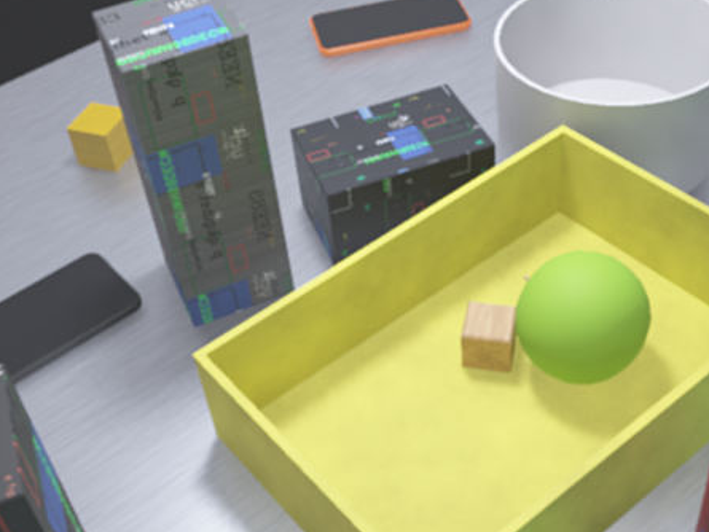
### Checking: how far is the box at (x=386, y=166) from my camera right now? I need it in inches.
27.6 in.

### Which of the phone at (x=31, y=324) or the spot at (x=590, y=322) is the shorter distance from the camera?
The spot at (x=590, y=322).

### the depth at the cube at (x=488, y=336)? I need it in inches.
25.1 in.

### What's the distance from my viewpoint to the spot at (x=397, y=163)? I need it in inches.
27.7 in.

